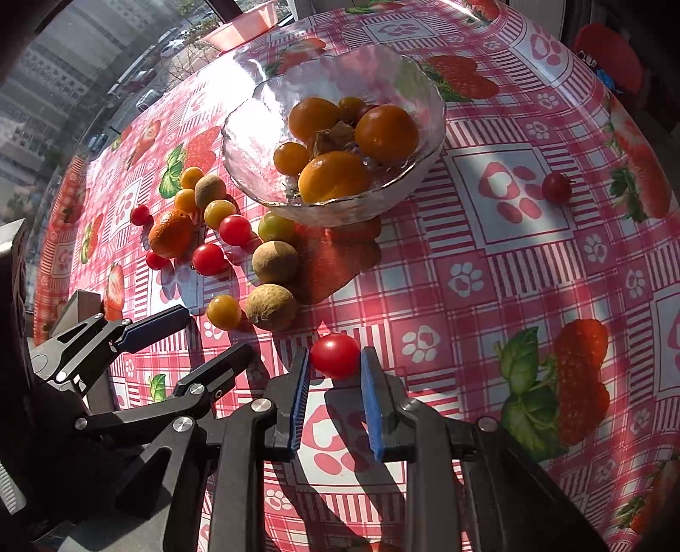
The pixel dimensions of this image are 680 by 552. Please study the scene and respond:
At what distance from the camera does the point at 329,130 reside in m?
0.132

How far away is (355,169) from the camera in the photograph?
0.120 meters

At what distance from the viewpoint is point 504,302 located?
11.6 cm

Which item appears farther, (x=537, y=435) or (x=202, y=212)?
(x=202, y=212)

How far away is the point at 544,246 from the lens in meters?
0.112

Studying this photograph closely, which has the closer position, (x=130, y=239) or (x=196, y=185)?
(x=196, y=185)

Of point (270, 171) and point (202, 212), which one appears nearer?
point (270, 171)

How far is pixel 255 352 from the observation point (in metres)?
0.151

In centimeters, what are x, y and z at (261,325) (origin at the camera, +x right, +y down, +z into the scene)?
(-3.8, 1.9, 13.2)

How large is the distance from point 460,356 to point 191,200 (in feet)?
0.708

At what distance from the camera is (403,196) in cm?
11.6

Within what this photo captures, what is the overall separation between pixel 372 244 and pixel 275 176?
0.081 metres

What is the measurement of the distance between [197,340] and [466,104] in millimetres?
266

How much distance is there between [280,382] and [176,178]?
0.778 feet

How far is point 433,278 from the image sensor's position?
0.130 meters

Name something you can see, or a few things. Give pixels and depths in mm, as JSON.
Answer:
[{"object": "red tomato", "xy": [335, 355], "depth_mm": 115}]

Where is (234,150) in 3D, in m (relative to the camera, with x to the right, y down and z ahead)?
(-0.059, -0.083, 0.132)

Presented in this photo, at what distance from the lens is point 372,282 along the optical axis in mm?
139
